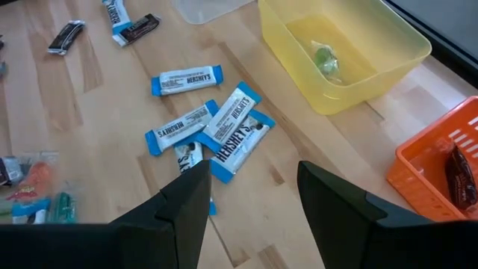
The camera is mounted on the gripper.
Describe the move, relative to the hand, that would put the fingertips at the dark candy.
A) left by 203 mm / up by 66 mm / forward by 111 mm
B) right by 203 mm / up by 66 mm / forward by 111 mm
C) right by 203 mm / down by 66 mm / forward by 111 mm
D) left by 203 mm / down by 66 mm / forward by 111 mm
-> C)
